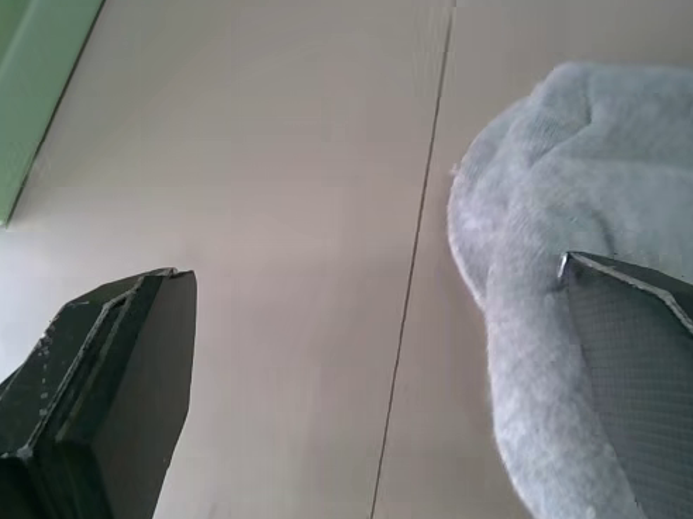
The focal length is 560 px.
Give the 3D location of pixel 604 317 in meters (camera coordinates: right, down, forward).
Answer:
(0.041, 0.009, 0.091)

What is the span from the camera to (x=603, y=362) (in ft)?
0.298

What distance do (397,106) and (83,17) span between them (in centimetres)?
18.5

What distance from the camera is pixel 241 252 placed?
0.177 meters

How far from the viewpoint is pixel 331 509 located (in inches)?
5.26

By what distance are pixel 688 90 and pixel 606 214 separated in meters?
0.040

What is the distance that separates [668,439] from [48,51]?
29.6 centimetres

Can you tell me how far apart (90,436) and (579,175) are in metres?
0.102

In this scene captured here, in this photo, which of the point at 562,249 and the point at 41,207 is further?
the point at 41,207

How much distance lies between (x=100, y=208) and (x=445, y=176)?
14.0cm

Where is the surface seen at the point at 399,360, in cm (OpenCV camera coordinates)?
(1.3, 2.5, 14.1)

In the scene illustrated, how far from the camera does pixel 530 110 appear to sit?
136 millimetres

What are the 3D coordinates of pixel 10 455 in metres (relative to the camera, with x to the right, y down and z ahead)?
(-0.034, 0.020, 0.055)

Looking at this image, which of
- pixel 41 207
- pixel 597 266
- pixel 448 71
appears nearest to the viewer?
pixel 597 266

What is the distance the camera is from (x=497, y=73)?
0.538 ft

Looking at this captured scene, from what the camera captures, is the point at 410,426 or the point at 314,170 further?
the point at 314,170

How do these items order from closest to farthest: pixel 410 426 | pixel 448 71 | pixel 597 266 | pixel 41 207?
pixel 597 266 → pixel 410 426 → pixel 448 71 → pixel 41 207

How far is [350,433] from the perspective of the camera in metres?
0.139

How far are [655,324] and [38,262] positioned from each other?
0.222 metres

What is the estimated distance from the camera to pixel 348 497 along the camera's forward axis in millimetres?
133

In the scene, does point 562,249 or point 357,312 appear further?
point 357,312

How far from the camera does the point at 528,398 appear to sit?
0.105 metres

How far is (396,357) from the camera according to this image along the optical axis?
0.464ft
